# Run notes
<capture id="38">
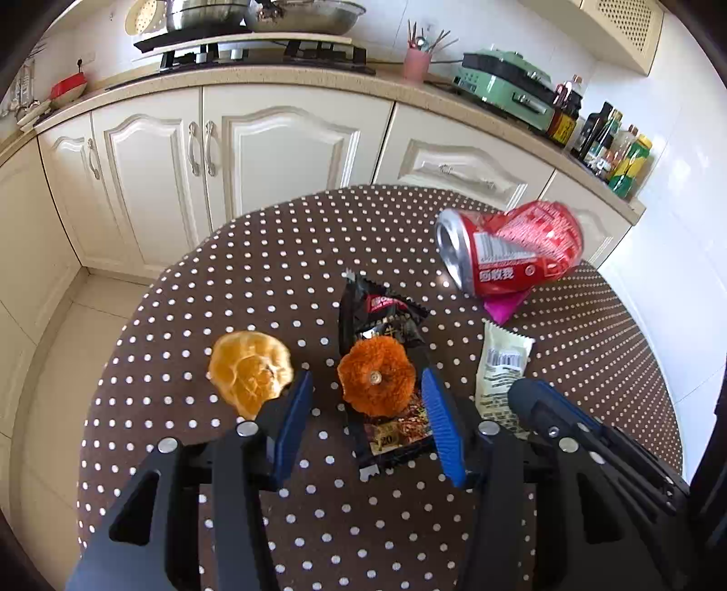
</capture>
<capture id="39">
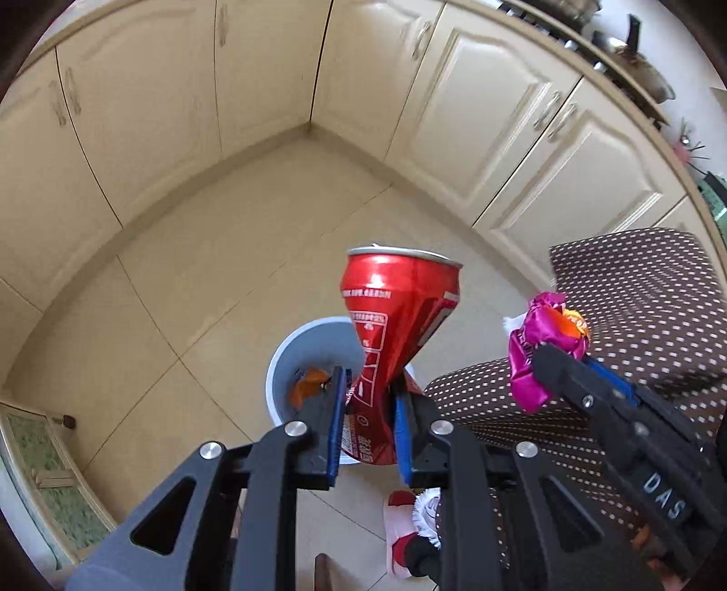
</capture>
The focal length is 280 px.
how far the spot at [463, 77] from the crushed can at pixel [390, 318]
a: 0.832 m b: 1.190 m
a

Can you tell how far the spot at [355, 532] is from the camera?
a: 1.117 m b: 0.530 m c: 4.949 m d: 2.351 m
b

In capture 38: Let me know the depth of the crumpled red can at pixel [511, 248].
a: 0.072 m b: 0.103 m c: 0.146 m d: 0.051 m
c

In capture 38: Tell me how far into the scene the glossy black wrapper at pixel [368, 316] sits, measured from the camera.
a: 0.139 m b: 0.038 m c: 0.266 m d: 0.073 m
a

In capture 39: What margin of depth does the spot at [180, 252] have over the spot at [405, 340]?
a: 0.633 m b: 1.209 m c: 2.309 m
a

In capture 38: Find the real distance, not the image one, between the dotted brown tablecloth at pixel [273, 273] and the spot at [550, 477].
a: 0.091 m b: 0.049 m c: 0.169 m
c

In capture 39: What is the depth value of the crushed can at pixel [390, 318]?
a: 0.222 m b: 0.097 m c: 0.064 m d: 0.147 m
b

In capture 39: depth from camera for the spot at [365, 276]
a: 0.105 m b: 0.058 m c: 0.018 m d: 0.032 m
a

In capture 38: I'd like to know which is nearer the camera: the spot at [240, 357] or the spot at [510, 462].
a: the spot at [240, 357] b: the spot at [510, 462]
b

